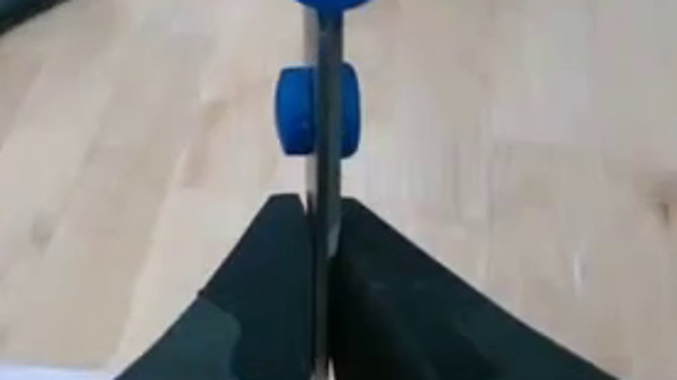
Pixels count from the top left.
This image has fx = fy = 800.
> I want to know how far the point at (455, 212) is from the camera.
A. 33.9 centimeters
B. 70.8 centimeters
A
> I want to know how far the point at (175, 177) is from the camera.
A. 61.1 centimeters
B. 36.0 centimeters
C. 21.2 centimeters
B
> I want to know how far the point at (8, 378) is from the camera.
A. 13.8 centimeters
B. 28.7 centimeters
B
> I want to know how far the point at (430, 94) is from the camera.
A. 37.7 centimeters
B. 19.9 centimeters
A
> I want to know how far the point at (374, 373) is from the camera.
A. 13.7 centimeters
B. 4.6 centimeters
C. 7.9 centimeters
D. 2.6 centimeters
C
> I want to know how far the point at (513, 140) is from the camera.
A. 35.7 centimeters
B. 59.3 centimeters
A
